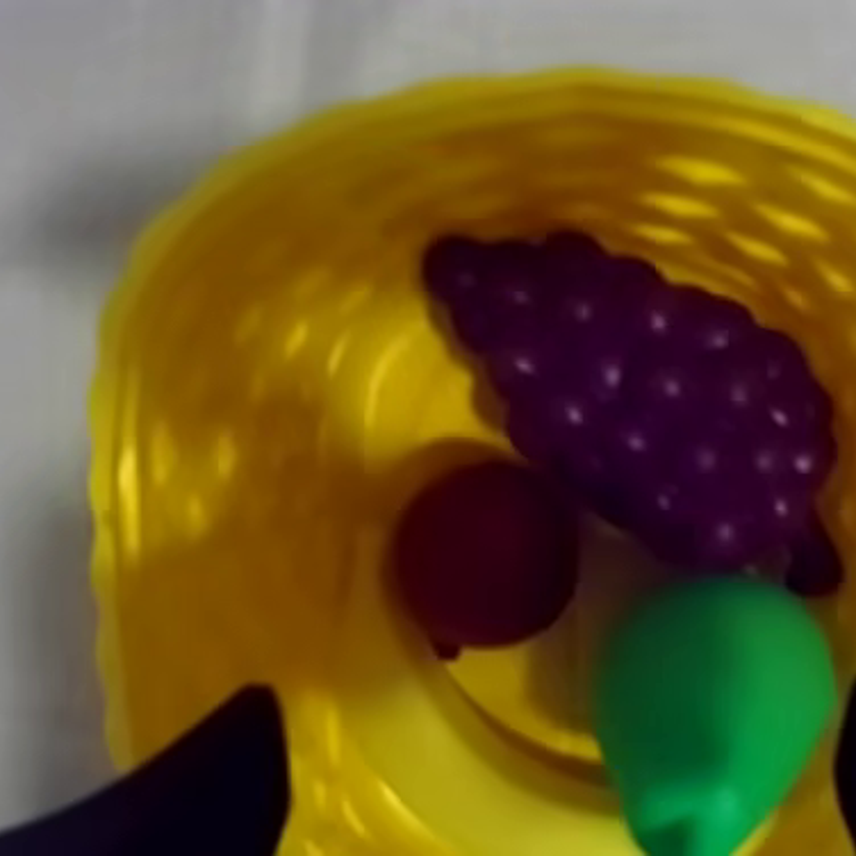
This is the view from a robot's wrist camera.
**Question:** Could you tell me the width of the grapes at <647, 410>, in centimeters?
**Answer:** 6.3 cm

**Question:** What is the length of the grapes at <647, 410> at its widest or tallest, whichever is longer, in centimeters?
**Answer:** 12.7 cm

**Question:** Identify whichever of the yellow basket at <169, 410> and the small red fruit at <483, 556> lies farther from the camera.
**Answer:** the small red fruit

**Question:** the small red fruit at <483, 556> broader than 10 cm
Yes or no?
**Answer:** no

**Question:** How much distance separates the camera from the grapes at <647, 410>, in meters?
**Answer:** 0.221 m

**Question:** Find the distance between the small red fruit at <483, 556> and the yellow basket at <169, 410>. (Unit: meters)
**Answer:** 0.094 m

